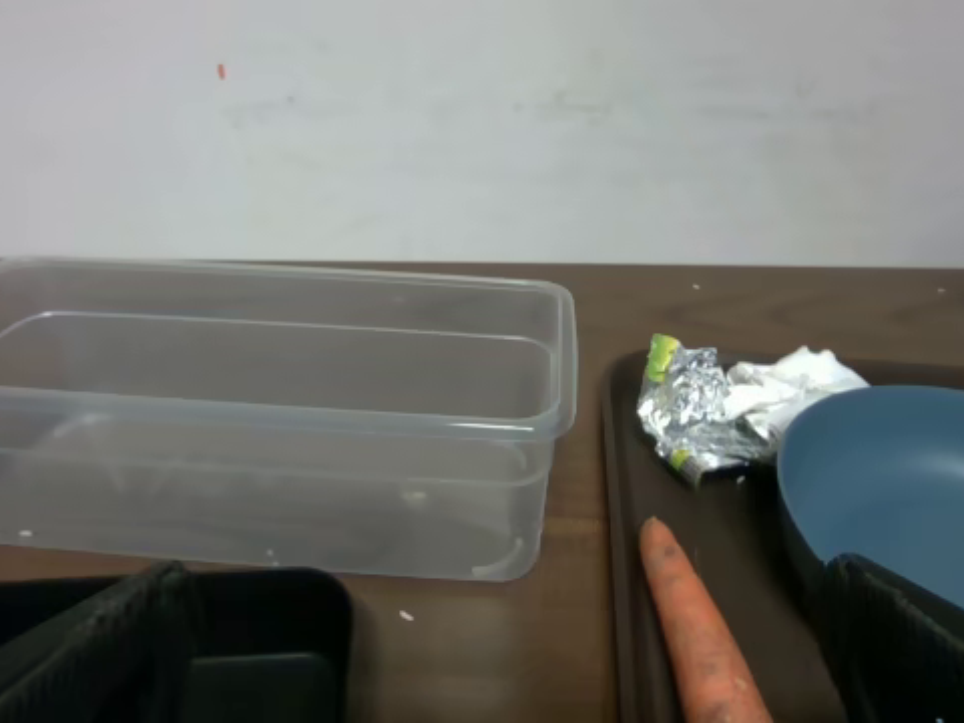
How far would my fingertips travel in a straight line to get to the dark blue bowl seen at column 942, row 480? That's about 35.1 cm.
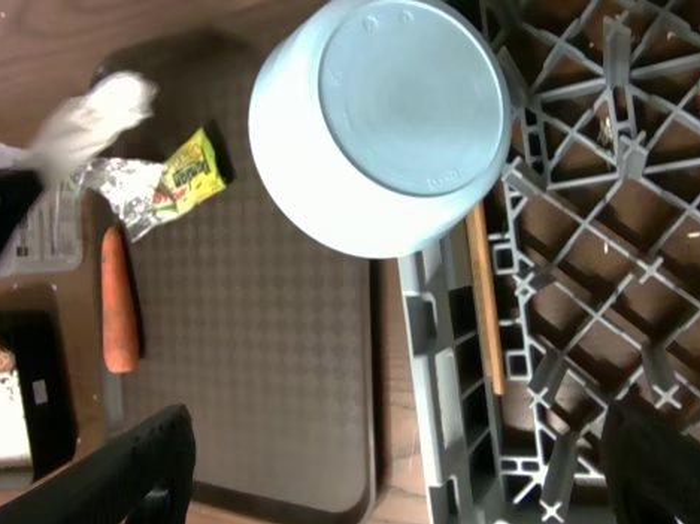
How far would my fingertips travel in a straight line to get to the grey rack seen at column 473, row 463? That's about 21.3 cm.
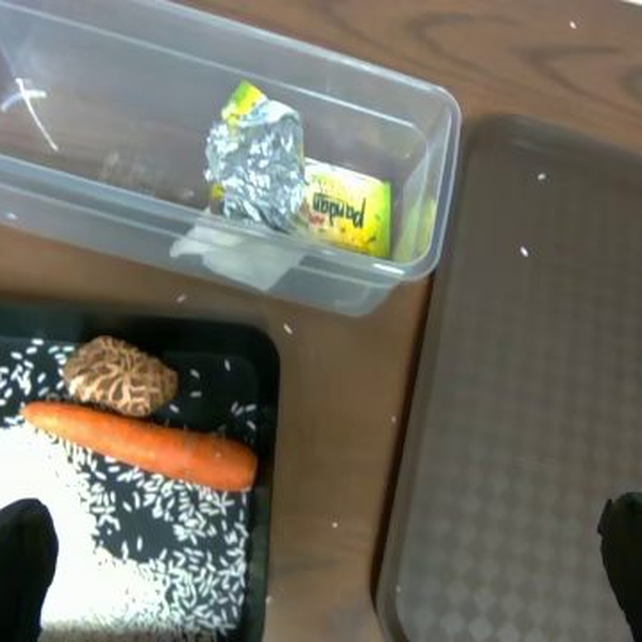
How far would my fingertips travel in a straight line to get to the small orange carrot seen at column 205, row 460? That's about 24.1 cm.
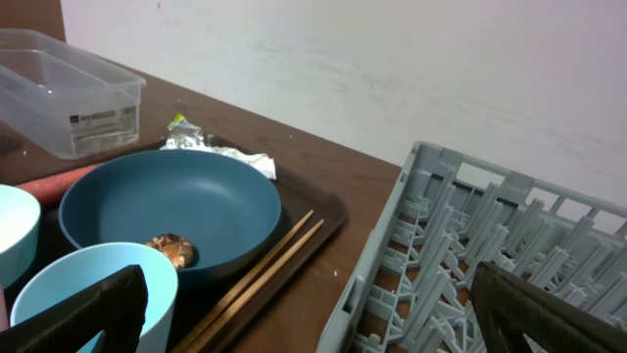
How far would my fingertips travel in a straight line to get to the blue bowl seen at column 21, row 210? That's about 30.7 cm.
